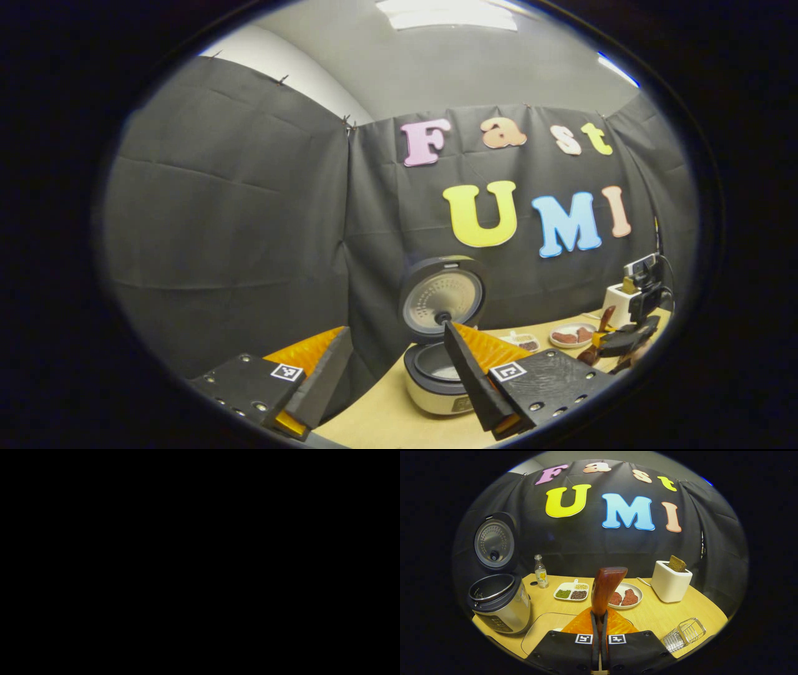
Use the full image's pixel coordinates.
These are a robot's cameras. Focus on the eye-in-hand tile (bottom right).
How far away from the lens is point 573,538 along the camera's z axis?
2.064ft

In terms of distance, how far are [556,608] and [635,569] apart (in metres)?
0.586

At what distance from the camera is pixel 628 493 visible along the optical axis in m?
0.517

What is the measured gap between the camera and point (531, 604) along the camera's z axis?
32.9cm

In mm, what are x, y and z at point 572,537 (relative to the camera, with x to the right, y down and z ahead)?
(-186, -213, 626)

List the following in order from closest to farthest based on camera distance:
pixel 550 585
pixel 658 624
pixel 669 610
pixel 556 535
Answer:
pixel 658 624 < pixel 669 610 < pixel 550 585 < pixel 556 535

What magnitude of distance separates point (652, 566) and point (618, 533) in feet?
1.233

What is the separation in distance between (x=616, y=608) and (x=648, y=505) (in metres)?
0.775

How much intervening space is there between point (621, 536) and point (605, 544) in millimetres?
130

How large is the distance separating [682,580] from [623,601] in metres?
0.278

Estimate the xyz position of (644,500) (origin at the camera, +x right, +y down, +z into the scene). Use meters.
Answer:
(0.333, -0.551, 0.524)

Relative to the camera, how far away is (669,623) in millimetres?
223

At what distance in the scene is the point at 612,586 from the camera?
0.311 ft

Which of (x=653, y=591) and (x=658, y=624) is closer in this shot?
(x=658, y=624)

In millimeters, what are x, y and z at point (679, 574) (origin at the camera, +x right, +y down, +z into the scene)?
(318, 44, 299)

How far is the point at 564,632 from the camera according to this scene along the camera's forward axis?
6.4cm

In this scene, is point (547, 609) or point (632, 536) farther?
point (632, 536)

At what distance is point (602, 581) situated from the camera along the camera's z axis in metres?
0.092

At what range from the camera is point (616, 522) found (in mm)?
590

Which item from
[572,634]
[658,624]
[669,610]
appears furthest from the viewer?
[669,610]

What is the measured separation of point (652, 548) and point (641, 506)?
0.364 metres

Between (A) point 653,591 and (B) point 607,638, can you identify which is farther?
(A) point 653,591

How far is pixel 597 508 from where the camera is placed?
0.562m
